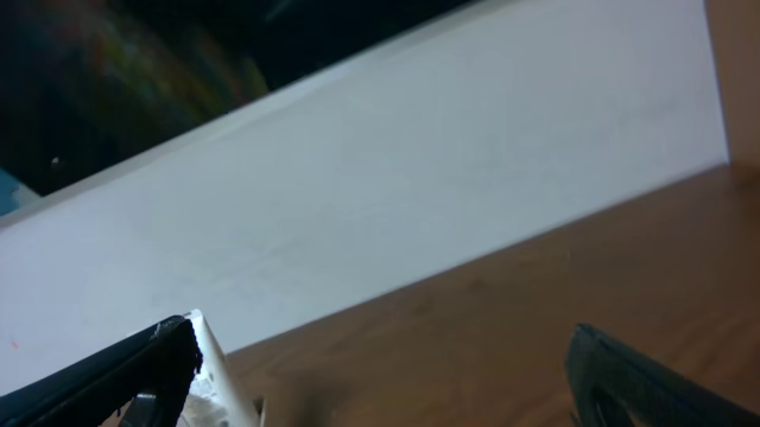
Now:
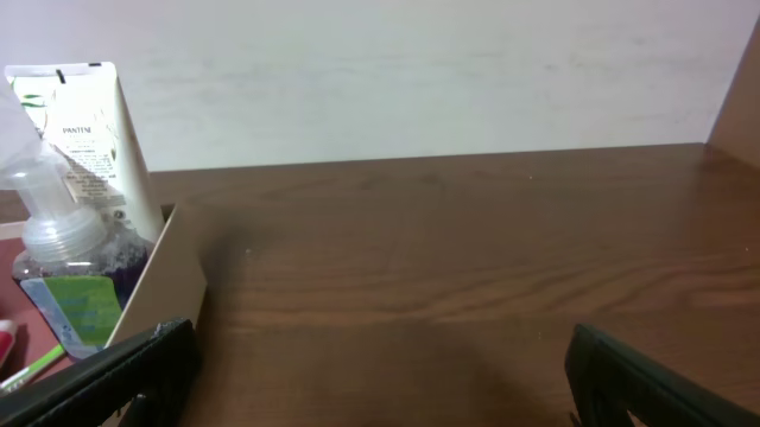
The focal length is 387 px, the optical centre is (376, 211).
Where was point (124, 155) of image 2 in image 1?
[218, 374]
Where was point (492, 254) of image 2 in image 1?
[554, 351]
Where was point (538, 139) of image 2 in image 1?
[562, 212]
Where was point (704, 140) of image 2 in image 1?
[726, 159]
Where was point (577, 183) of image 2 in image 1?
[614, 246]
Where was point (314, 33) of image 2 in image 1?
[335, 197]
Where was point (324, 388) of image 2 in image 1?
out of view
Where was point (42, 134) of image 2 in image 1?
hidden
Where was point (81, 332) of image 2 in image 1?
out of view
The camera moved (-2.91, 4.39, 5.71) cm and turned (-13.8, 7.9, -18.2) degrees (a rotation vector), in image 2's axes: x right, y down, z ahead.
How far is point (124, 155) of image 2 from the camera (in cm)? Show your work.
Same point in image 1: (218, 374)
Lens distortion: small
Without the rotation = (218, 374) rotated by (13.8, -7.9, 18.2) degrees = (133, 216)
Shift in y = 216 − 155 = 61 px
Pixels from centre = 216 − 211 = 5 px
Depth = (focal length × move down − pixels from centre × move ahead) ÷ shift = (387 × 4.39 − 5 × 5.71) ÷ 61 = (1698.93 − 28.55) ÷ 61 = 1670.38 ÷ 61 = 27.4 cm
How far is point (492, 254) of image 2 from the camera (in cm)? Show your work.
Same point in image 1: (554, 351)
Lens distortion: small
Without the rotation = (554, 351) rotated by (13.8, -7.9, 18.2) degrees = (452, 285)
Shift in x = 452 − 492 = -40 px
Pixels from centre = 452 − 376 = 76 px
Depth = (focal length × move right − pixels from centre × move ahead) ÷ shift = (387 × (-2.91) − 76 × 5.71) ÷ (-40) = (-1126.17 − 433.96) ÷ (-40) = -1560.13 ÷ (-40) = 39.0 cm
